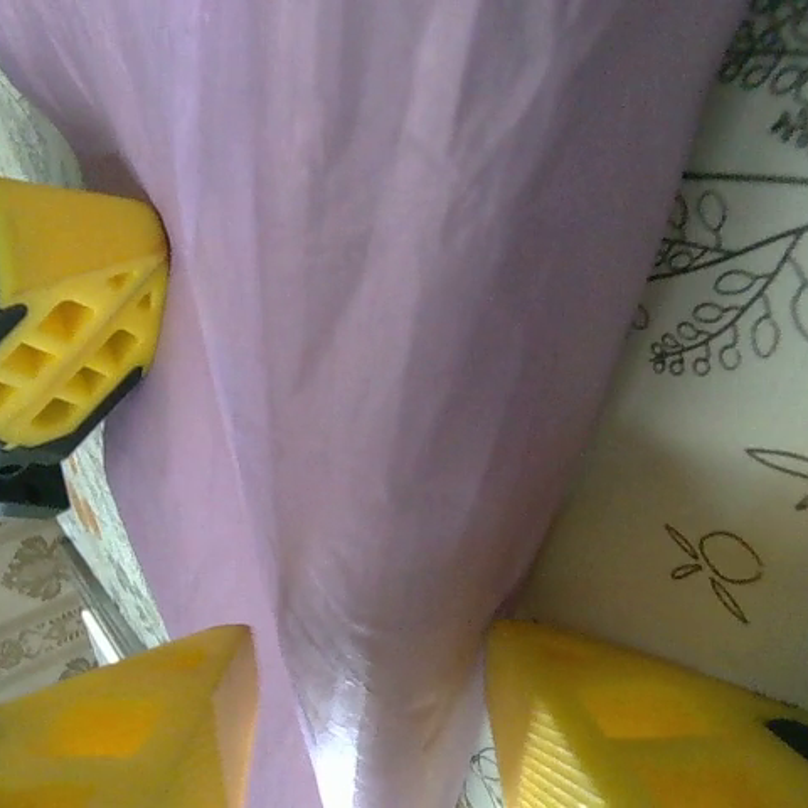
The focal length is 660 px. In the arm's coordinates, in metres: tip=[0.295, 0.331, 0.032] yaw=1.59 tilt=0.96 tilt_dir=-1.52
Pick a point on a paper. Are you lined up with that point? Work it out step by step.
Paper: pixel (391, 337)
Where the gripper would land if lowered vertically: (371, 653)
Error right in the picture ≈ 0.007 m
Error up in the picture ≈ 0.050 m
Picture right, in the arm's axes = (cos(yaw), sin(yaw)) = (cos(1.59), sin(1.59)) = (-0.019, 1.000)
Picture up, in the arm's axes = (-sin(yaw), cos(yaw)) = (-1.000, -0.019)
Move = error right × picture right + error up × picture up = 0.007 × (-0.019, 1.000) + 0.050 × (-1.000, -0.019) = (-0.050, 0.006) m
New position = tip + move = (0.295, 0.331) + (-0.050, 0.006) = (0.245, 0.337) m
Length of the move = √((-0.050)² + 0.006²) = 0.050 m
Lined up (within 0.02 m)? 0.050 ≥ 0.02, so no
